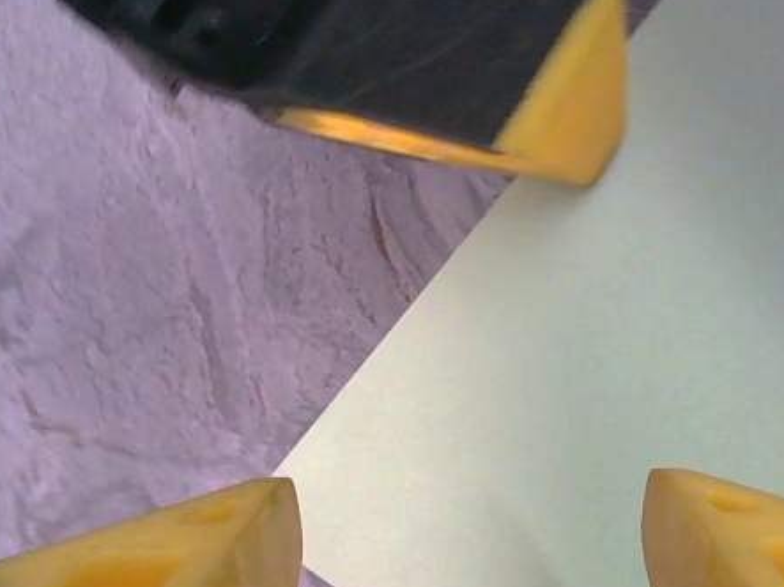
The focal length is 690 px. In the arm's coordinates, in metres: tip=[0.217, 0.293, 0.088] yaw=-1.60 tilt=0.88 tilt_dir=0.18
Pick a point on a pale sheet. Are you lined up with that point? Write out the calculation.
Pale sheet: at (692, 282)
Going straight down, the gripper lands at: (546, 521)
Error right in the image ≈ 0.038 m
Error up in the image ≈ 0.052 m
Image right, in the arm's axes = (cos(yaw), sin(yaw)) = (cos(-1.60), sin(-1.60)) = (-0.029, -1.000)
Image up, in the arm's axes = (-sin(yaw), cos(yaw)) = (1.000, -0.029)
Move = error right · image right + error up · image up = 0.038 · (-0.029, -1.000) + 0.052 · (1.000, -0.029) = (0.051, -0.040) m
Goal = tip + move = (0.217, 0.293) + (0.051, -0.040) = (0.268, 0.253) m
Distance to move = √(0.051² + (-0.040)²) = 0.065 m
Lined up (within 0.02 m)? 0.065 ≥ 0.02, so no
